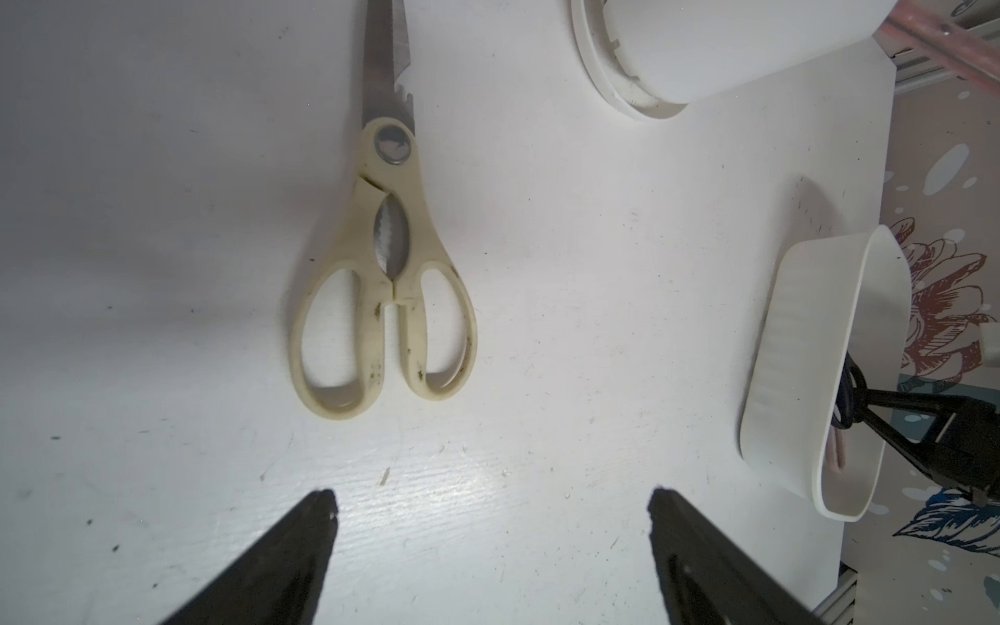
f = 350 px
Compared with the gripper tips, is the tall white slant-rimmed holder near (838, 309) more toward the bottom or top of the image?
Top.
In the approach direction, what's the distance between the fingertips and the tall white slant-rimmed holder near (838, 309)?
About 19.4 cm.
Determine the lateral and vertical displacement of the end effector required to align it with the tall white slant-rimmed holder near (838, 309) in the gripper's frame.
Right 28.4 cm and down 4.4 cm.
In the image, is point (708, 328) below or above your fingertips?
Above.
